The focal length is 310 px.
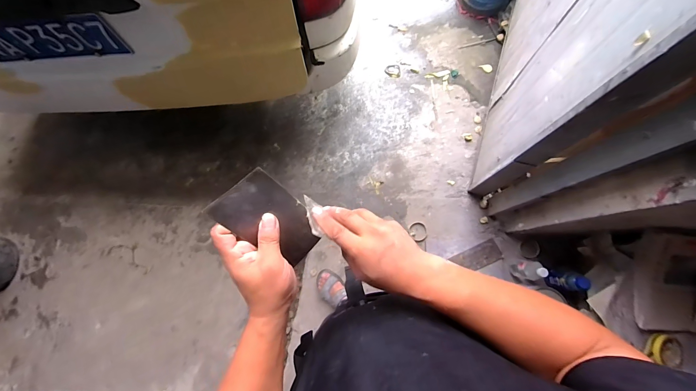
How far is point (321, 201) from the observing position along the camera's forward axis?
1.368m

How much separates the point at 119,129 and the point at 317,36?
3.948 feet

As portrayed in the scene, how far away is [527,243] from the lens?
133.9 cm

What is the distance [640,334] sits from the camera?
896mm

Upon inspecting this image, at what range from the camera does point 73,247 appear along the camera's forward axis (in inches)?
56.98

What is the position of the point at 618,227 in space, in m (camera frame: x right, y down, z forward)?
(0.884, 0.105, 1.005)

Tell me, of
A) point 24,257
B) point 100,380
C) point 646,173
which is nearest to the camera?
point 646,173

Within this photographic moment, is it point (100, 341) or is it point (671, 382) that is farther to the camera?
point (100, 341)

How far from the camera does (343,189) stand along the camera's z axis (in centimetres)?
140.3

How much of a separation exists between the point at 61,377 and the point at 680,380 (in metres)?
1.901

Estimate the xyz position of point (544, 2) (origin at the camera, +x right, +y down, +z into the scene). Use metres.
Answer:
(0.714, -0.702, 1.117)

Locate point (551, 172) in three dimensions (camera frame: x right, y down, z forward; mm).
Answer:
(627, -71, 947)

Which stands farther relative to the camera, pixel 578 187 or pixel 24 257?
pixel 24 257

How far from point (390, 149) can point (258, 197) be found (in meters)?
1.231

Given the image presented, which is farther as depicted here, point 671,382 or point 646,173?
point 646,173

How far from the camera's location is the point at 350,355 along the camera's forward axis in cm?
33.1

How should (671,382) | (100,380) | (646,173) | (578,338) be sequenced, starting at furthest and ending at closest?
1. (100,380)
2. (646,173)
3. (578,338)
4. (671,382)

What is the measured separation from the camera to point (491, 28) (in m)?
1.751

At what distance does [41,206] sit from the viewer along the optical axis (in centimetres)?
146.1

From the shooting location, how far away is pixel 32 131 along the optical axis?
151.8cm

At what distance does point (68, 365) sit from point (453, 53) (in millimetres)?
2378

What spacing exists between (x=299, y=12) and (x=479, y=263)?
115.1 cm

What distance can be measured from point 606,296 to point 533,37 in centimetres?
92.1
